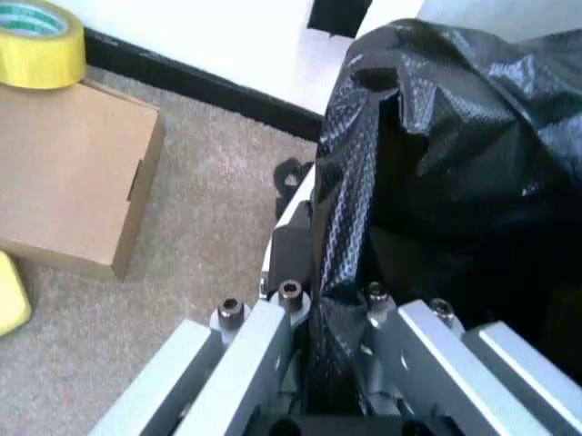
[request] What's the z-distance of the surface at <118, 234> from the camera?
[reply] That's 0.351 meters.
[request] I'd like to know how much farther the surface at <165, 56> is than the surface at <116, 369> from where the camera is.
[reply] About 0.120 meters further away.
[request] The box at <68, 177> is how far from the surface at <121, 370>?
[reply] My estimate is 0.187 meters.
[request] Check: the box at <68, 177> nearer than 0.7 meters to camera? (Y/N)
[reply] Y
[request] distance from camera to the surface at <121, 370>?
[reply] It's 0.353 meters away.
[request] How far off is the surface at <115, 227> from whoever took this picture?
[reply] Around 0.352 meters.
